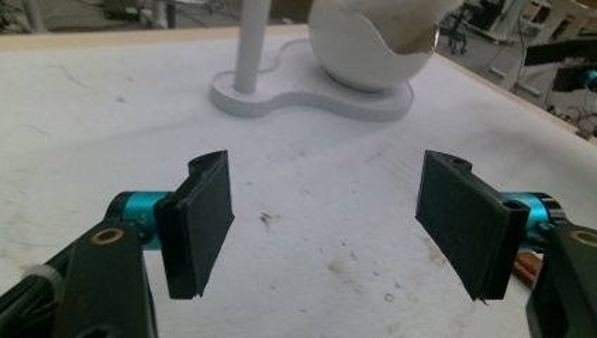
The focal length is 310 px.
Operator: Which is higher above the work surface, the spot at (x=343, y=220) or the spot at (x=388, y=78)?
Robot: The spot at (x=388, y=78).
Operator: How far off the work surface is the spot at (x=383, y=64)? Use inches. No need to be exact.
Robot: Approx. 2 in.
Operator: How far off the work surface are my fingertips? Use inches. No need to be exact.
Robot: Approx. 3 in.
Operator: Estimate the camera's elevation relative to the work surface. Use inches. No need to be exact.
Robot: Approx. 6 in.
